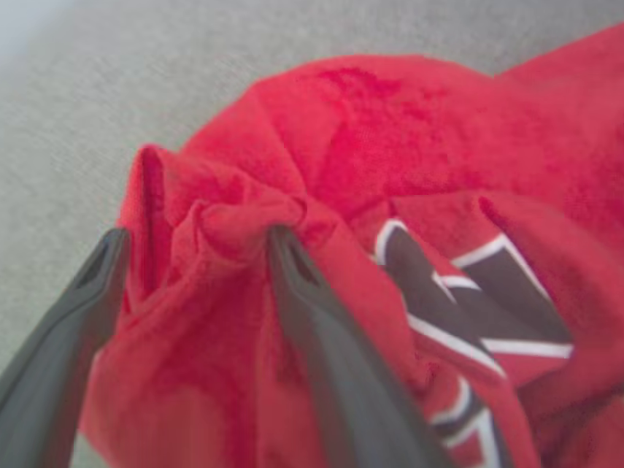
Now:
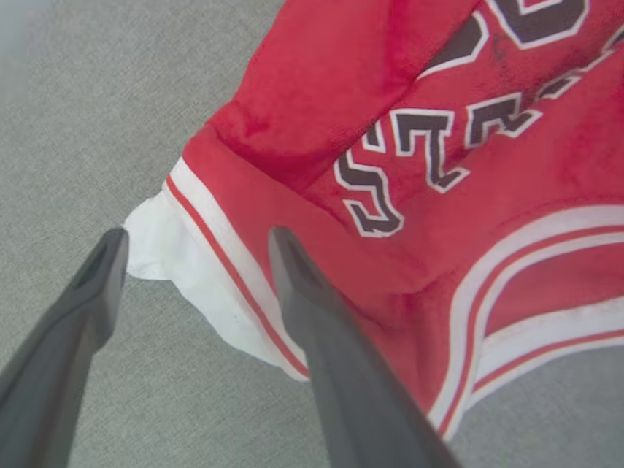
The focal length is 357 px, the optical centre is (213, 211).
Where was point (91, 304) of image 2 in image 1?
on the gripper
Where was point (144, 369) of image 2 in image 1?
out of view
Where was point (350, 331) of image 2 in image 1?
on the gripper
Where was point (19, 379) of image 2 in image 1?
on the gripper
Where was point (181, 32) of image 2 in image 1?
out of view
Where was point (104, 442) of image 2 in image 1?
out of view
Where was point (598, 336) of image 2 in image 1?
out of view
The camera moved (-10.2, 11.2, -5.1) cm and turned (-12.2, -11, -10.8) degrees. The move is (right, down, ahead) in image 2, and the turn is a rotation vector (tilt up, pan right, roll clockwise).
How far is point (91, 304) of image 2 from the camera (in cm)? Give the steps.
Match in image 1: it moves with the camera, so can't triangulate
Depth: about 7.9 cm
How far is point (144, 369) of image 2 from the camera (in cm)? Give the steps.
Match in image 1: out of view, so can't triangulate
Depth: about 20.2 cm
